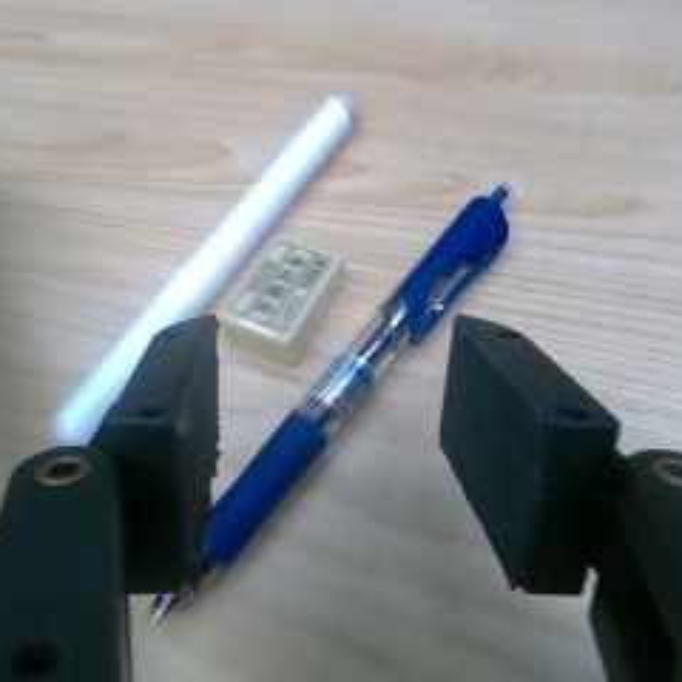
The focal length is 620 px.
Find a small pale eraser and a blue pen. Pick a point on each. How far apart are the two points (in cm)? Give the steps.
Small pale eraser: at (282, 299), depth ≈ 16.5 cm
Blue pen: at (467, 248), depth ≈ 17.1 cm
Offset in the image plane ≈ 5.3 cm
Depth offset = 17.1 - 16.5 = 0.6 cm
Total distance = sqrt(offset in the image plane^2 + depth offset^2) = sqrt(5.3^2 + 0.6^2) = 5.3 cm
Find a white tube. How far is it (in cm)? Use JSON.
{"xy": [194, 285], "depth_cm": 17.5}
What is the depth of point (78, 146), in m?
0.23
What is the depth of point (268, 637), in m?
0.13
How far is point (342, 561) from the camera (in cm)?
13.8
